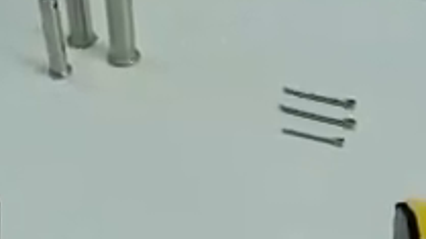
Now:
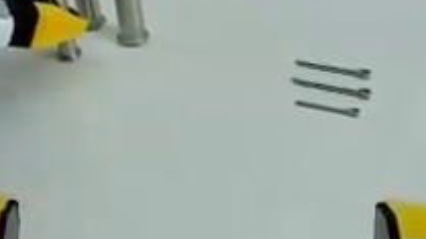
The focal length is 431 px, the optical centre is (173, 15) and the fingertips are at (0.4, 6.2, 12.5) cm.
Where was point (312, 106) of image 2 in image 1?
[298, 134]
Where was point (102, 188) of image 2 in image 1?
[89, 204]
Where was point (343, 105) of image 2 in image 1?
[329, 134]
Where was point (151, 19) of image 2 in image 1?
[143, 40]
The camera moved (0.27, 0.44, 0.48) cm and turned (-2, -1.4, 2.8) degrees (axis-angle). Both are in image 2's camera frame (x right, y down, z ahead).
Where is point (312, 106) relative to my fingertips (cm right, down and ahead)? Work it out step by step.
Match in image 1: (298, 134)
Lens distortion: too large to triangulate
Depth ≈ 24.9 cm
Right of the camera ≈ 8.5 cm
Down from the camera ≈ 5.5 cm
Offset = (right, down, depth) − fingertips = (8.5, 5.5, 24.9) − (0.4, 6.2, 12.5) = (8.1, -0.7, 12.4) cm
Between the fingers? no
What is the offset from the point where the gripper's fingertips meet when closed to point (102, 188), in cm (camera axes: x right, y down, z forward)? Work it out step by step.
Match in image 1: (89, 204)
Lens distortion: too large to triangulate
Depth ≈ 20.4 cm
Right of the camera ≈ -3.6 cm
Down from the camera ≈ 8.8 cm
Offset = (right, down, depth) − fingertips = (-3.6, 8.8, 20.4) − (0.4, 6.2, 12.5) = (-4.0, 2.6, 7.9) cm
Between the fingers? no
